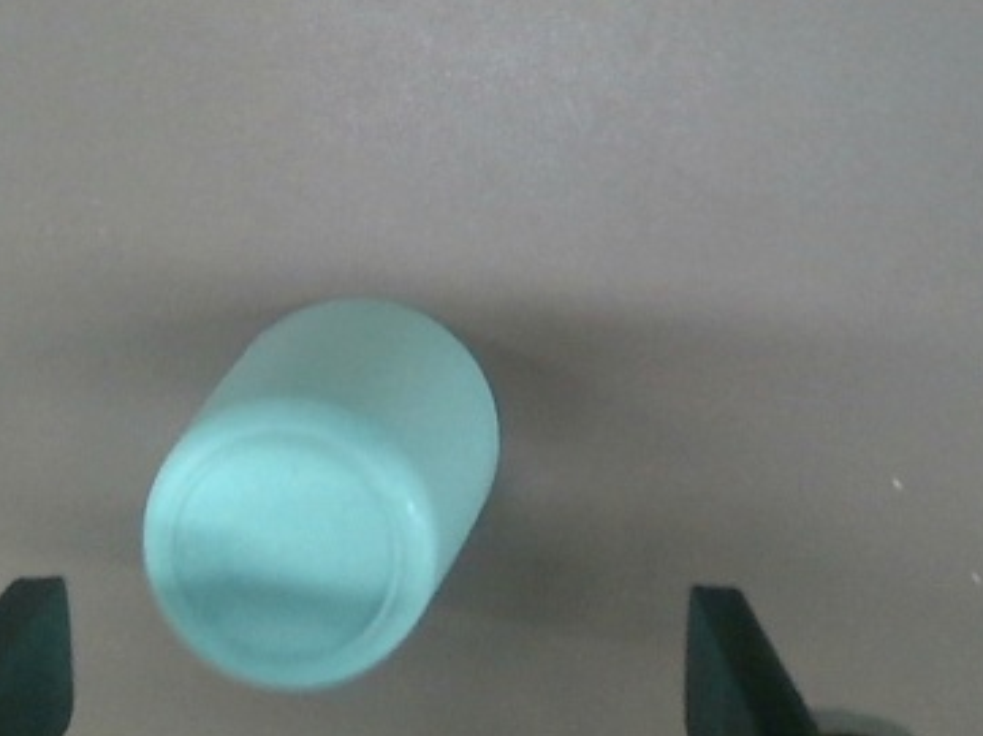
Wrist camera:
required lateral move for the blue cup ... left
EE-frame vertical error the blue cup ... up 0.006 m
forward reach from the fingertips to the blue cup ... 0.030 m
